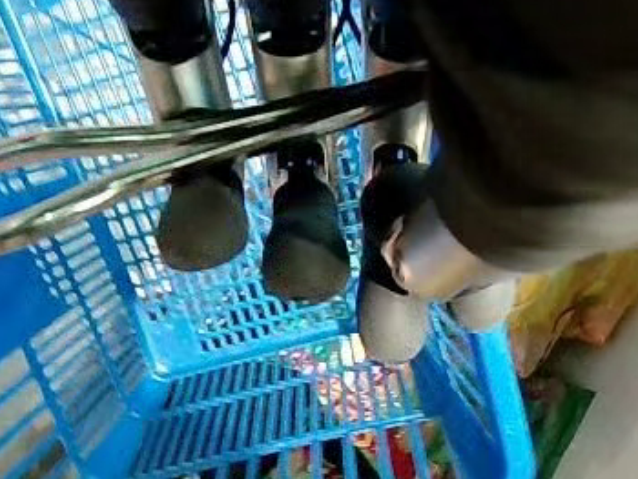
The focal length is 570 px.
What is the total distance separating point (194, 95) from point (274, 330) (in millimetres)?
373

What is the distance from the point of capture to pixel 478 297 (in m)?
0.12

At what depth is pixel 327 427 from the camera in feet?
1.17

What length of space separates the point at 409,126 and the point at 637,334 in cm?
64.6

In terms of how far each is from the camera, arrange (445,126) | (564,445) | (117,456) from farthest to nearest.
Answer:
(564,445)
(117,456)
(445,126)

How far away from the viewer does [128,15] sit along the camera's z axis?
0.10 metres

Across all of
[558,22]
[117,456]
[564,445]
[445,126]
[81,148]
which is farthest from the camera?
[564,445]

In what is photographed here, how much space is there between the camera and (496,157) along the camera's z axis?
74 mm

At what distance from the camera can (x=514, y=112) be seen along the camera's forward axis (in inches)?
2.60

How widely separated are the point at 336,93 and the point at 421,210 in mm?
33

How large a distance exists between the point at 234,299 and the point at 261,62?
1.211 ft

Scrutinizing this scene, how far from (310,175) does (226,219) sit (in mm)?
29

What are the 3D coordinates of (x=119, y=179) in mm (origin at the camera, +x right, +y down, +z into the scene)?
(-39, -11, 111)

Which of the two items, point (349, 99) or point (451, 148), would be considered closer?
point (451, 148)

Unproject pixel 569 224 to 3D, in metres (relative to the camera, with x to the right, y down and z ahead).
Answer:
(0.033, -0.002, 0.077)

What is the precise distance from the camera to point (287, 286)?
0.395 ft

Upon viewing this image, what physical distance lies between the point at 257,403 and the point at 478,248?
0.34m

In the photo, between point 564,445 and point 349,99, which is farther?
point 564,445

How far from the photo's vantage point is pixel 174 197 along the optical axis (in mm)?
115

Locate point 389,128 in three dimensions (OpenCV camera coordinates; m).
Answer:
(0.016, -0.025, 0.134)

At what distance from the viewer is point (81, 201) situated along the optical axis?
11.0 centimetres

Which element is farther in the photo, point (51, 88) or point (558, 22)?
point (51, 88)

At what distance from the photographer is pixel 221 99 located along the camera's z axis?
124mm
